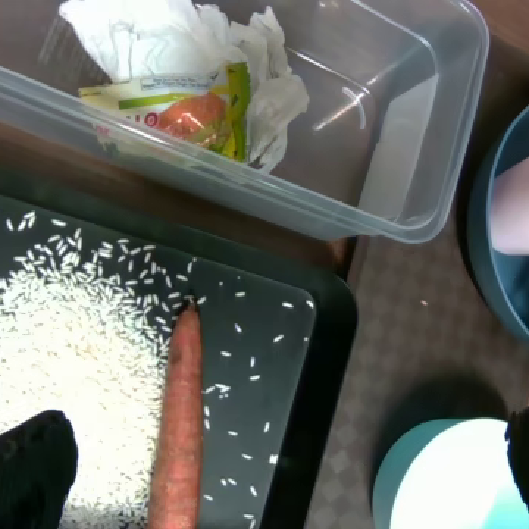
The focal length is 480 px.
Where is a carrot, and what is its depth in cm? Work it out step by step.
Position in the image: (175, 482)
Endpoints: (163, 415), (202, 419)
Span in pixels = √((202 − 163)² + (419 − 415)²) = 39 px
Real span ≈ 2.1 cm
Distance = focal length × real span / span in pixels = 480 × 2.1 / 39 = 25.8 cm
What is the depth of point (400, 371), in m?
0.323
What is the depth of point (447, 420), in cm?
30.3
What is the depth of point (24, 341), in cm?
25.3
